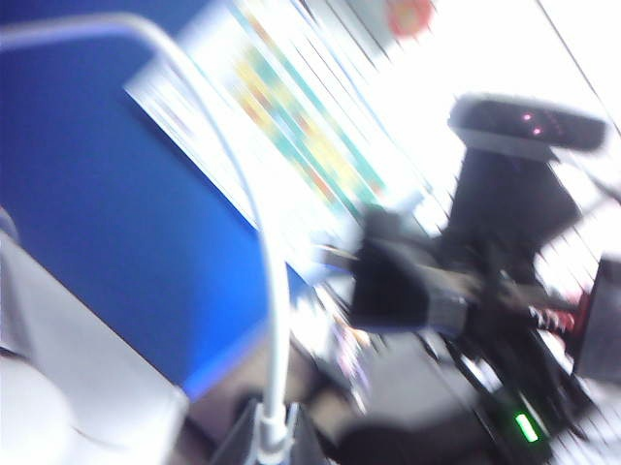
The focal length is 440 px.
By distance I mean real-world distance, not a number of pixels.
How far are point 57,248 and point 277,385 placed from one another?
0.583 meters

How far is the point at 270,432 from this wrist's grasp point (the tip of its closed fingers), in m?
0.008

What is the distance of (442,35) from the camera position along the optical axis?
5.564ft

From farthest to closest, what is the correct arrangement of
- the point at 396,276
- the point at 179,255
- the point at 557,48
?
the point at 557,48, the point at 179,255, the point at 396,276

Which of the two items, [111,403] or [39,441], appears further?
[111,403]

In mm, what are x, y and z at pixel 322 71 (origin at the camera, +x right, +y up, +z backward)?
(4, 186, -504)

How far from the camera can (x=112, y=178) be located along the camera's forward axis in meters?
0.538

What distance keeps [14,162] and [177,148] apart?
20.0cm

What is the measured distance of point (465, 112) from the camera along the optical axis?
0.678ft

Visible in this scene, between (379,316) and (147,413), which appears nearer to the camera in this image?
(379,316)

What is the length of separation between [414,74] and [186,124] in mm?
1416

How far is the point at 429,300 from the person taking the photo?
0.192 metres

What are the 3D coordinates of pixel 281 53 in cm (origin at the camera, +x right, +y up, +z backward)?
(-4.1, 20.3, -49.6)

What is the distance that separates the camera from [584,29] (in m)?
1.701

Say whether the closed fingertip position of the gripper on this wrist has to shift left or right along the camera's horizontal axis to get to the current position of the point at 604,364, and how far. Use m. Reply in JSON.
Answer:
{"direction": "right", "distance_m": 0.128}

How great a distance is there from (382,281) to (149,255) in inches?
17.21

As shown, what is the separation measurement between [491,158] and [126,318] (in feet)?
1.743

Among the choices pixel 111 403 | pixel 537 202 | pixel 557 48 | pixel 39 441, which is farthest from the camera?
pixel 557 48

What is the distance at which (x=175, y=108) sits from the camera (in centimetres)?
50.7

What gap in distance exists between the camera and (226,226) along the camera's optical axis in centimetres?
55.4

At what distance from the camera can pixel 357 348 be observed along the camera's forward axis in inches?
60.89

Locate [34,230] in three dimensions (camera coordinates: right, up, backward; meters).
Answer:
(-0.360, 0.005, -0.560)

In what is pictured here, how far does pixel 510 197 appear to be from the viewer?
229 millimetres

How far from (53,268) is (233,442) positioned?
1.946 feet

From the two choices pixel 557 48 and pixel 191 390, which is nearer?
pixel 191 390

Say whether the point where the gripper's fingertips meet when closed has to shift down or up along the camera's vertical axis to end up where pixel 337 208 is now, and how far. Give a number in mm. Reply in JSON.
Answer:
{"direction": "up", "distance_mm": 69}

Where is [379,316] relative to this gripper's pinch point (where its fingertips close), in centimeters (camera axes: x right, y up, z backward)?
(3.8, -0.1, -11.1)
